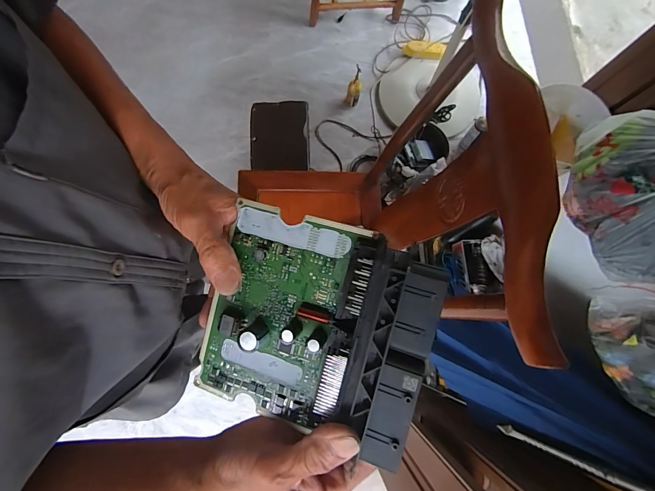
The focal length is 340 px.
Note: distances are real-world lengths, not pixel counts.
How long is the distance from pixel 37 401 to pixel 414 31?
1.80m

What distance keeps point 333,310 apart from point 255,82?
1.47m

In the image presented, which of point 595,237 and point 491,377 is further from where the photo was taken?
point 491,377

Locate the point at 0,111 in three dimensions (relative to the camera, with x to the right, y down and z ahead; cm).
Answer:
(-18.4, -7.5, 17.6)

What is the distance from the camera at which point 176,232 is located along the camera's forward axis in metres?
0.32

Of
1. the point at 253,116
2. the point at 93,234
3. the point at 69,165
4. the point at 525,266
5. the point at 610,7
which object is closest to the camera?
the point at 69,165

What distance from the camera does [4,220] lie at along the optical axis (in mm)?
174

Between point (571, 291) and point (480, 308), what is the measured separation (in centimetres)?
55.0

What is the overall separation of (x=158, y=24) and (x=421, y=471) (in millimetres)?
1942

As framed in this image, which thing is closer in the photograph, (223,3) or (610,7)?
(223,3)

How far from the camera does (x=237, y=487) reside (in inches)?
9.41

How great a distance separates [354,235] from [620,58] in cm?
137.5

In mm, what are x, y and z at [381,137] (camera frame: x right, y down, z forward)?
(220, -446, 1408)

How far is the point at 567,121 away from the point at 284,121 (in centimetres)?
98.0

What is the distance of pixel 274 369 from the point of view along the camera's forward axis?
271mm

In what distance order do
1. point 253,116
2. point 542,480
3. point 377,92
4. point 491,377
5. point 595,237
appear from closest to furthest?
point 595,237 < point 542,480 < point 491,377 < point 253,116 < point 377,92

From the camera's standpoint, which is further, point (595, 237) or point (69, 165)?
point (595, 237)

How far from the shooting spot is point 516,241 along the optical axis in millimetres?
439

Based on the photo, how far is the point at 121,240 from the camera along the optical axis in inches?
10.15

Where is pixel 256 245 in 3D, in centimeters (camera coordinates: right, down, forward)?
(-5.8, 0.0, 27.0)

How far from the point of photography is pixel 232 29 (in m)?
1.50

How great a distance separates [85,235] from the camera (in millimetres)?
225

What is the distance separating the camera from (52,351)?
20.7cm
